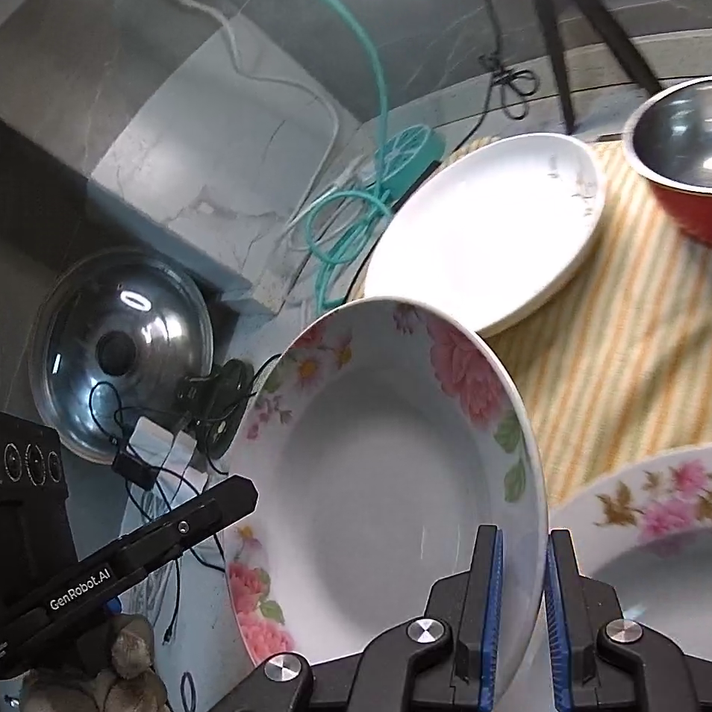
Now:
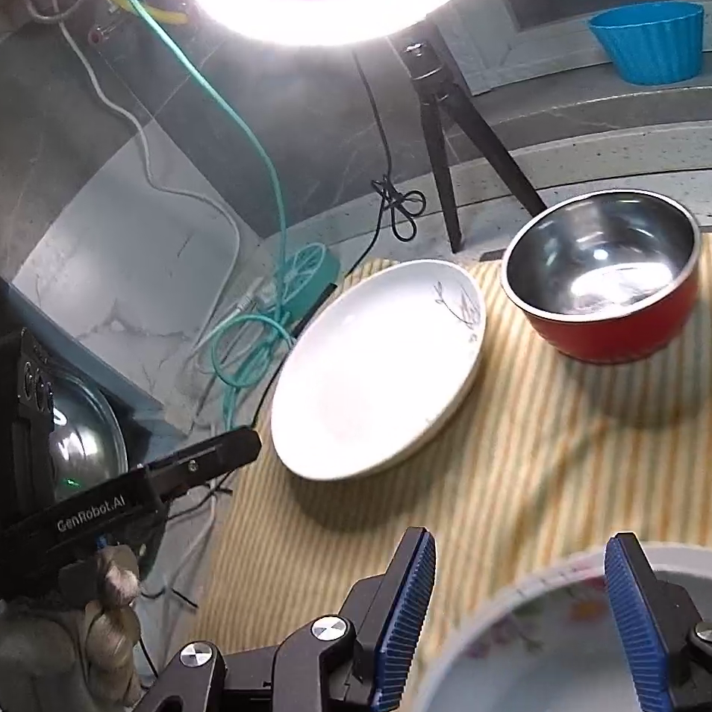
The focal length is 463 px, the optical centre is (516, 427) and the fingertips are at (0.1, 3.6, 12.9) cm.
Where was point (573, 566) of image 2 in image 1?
[681, 459]
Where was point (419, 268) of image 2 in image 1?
[532, 141]
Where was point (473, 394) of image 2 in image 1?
[585, 268]
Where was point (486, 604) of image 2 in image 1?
[580, 492]
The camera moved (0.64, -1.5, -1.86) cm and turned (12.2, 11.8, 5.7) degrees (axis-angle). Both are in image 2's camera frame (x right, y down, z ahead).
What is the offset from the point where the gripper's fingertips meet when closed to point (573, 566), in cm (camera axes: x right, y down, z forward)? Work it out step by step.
Same point in image 1: (681, 459)
Lens distortion: too large to triangulate
Depth by eye ≈ 18.6 cm
Right of the camera ≈ 2.4 cm
Down from the camera ≈ 5.8 cm
Offset = (right, down, depth) - fingertips = (2.4, 5.8, 18.6) - (0.1, 3.6, 12.9) = (2.3, 2.2, 5.7) cm
Between the fingers? no
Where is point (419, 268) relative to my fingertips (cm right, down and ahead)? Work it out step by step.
Same point in image 1: (532, 141)
Lens distortion: too large to triangulate
Depth by eye ≈ 33.2 cm
Right of the camera ≈ -7.4 cm
Down from the camera ≈ -12.1 cm
Offset = (right, down, depth) - fingertips = (-7.4, -12.1, 33.2) - (0.1, 3.6, 12.9) = (-7.5, -15.7, 20.3) cm
Between the fingers? no
